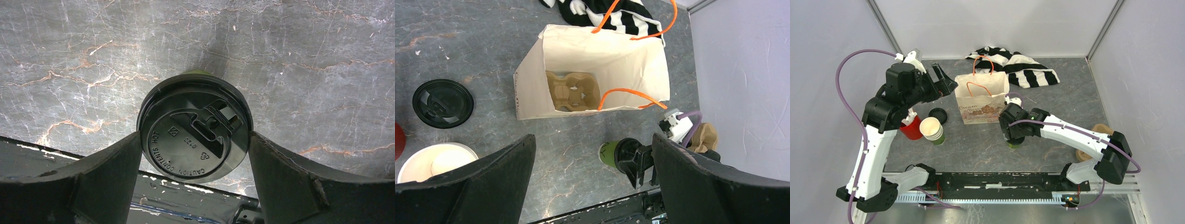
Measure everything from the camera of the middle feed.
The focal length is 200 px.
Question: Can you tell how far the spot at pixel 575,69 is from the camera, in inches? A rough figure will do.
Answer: 20

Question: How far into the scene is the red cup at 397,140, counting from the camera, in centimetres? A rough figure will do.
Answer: 34

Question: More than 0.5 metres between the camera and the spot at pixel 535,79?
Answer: No

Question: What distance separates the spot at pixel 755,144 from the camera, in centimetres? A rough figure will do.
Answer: 72

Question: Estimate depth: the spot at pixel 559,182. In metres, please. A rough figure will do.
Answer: 0.51

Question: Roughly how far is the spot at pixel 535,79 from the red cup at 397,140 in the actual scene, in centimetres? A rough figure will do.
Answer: 27

